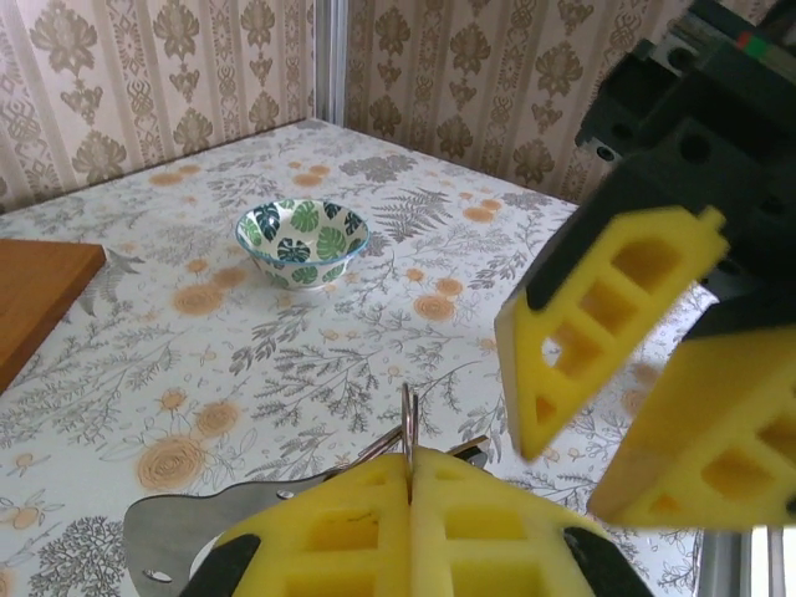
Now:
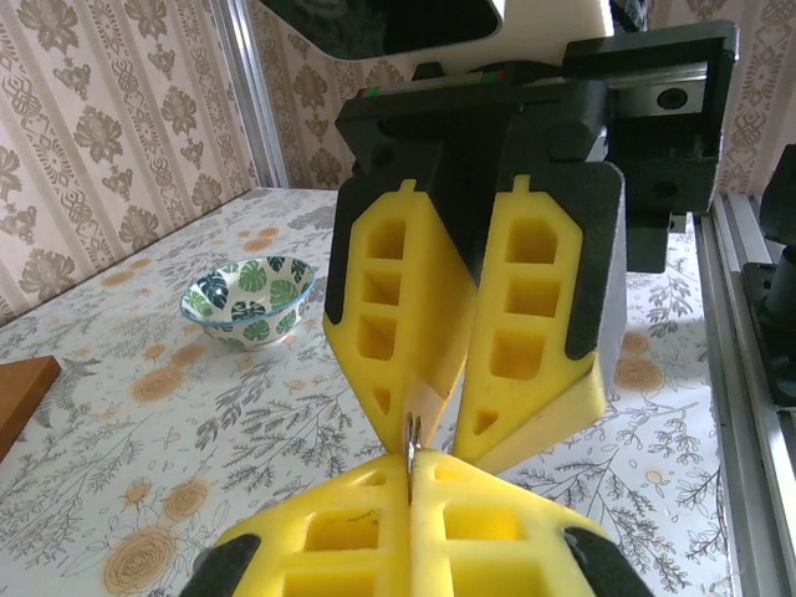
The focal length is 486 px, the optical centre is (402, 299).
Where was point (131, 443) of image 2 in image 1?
[169, 351]
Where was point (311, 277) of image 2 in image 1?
[365, 234]
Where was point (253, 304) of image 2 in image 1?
[299, 243]
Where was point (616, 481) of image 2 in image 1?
hidden
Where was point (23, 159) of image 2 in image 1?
[100, 37]
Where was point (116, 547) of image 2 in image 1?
[150, 446]
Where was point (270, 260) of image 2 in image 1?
[326, 206]
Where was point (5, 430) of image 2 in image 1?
[53, 308]
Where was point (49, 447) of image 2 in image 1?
[91, 334]
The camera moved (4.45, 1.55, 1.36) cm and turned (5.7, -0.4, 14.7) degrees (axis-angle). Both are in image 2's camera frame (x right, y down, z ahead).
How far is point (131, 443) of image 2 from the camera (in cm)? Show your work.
In image 1: (169, 351)
Lens distortion: small
Without the rotation = (169, 351) rotated by (-5.7, 0.4, -14.7) degrees = (196, 458)
Parallax in x = 196 - 131 = 65 px
Pixels from centre = 196 - 402 = -206 px
Depth = (focal length * move right - pixels from centre * move ahead) / parallax = (486 * 4.45 - (-206) * 1.36) / 65 = (2162.7 - (-280.16)) / 65 = 2442.86 / 65 = 37.6 cm
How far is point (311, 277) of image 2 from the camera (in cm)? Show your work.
In image 1: (365, 234)
Lens distortion: small
Without the rotation = (365, 234) rotated by (-5.7, 0.4, -14.7) degrees = (360, 293)
Parallax in x = 360 - 311 = 49 px
Pixels from centre = 360 - 402 = -42 px
Depth = (focal length * move right - pixels from centre * move ahead) / parallax = (486 * 4.45 - (-42) * 1.36) / 49 = (2162.7 - (-57.12)) / 49 = 2219.82 / 49 = 45.3 cm
